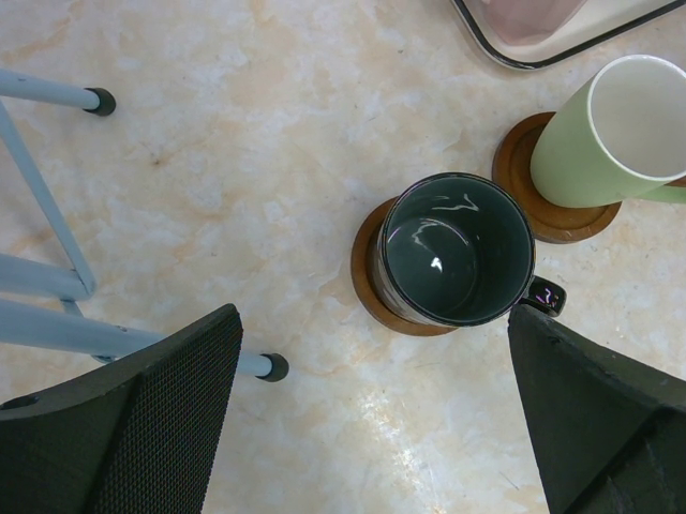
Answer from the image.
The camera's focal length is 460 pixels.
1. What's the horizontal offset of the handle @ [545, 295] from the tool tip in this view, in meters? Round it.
right: 0.10 meters
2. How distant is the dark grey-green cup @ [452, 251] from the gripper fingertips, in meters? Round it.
approximately 0.21 meters
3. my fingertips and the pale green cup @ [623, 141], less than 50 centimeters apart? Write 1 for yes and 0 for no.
1
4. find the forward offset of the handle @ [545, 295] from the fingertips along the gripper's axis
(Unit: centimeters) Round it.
approximately 8 centimeters
